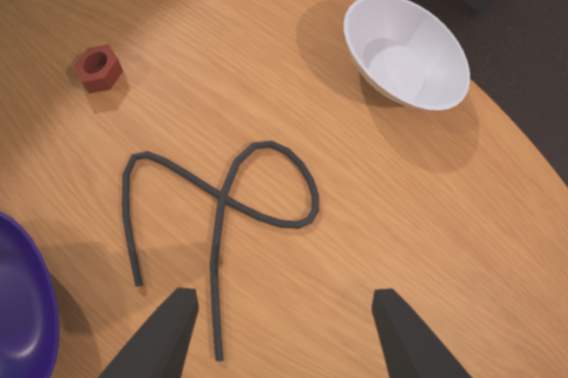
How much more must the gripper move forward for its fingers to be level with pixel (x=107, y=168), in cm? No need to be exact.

~8 centimetres.

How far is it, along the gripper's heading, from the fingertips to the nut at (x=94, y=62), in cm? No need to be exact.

~12 centimetres.

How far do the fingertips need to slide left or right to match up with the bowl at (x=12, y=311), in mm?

193 millimetres left.

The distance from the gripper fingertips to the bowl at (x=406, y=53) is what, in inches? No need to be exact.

~10 inches.

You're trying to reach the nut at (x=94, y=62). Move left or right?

Left.

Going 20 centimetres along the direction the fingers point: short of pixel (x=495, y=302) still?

No.

